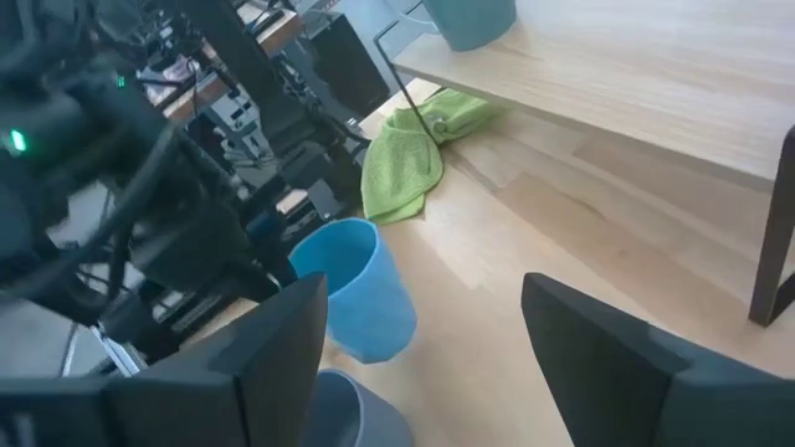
the lime-green cloth at 401,171 lateral position vs fingertips: left 0.4 centimeters
measured depth of the lime-green cloth at 401,171: 53.5 centimeters
